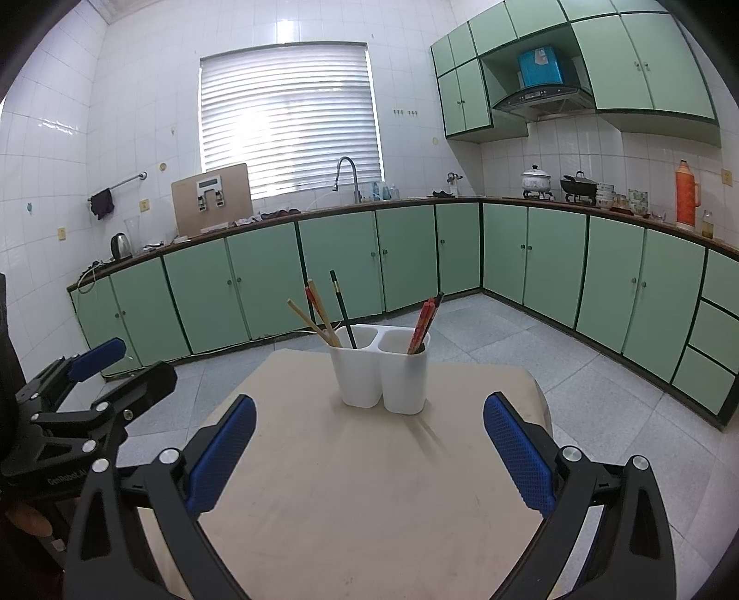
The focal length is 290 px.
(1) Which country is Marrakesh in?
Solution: Marrakesh is in Morocco.
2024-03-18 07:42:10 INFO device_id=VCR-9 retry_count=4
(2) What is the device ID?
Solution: VCR-9
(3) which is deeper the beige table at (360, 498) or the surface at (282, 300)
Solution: The surface at (282, 300) is farther.
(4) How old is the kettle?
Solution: The photo doesn't show how old the kettle is, so I can't tell.
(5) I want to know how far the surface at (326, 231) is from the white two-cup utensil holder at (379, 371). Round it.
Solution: Close to 1.4 metres.
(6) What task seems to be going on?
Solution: Sorting chopsticks into a holder
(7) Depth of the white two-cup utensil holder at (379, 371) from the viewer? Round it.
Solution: It's about 0.4 metres away.
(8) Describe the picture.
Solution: Black gripper jaws with blue pads face a beige table holding a white two-part holder with sticks in it, in a tiled kitchen with green cabinets.
